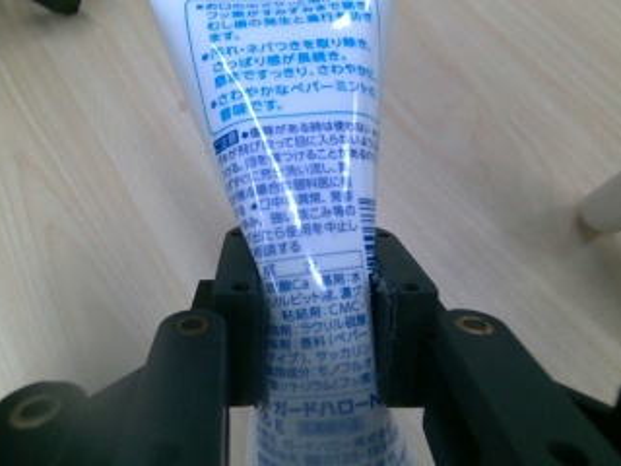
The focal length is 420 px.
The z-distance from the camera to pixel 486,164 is 18 centimetres.
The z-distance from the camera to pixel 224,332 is 7 centimetres.
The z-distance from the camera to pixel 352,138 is 8 centimetres.
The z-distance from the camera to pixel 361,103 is 9 centimetres.
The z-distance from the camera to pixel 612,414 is 7 centimetres.
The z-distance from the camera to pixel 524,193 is 18 centimetres.
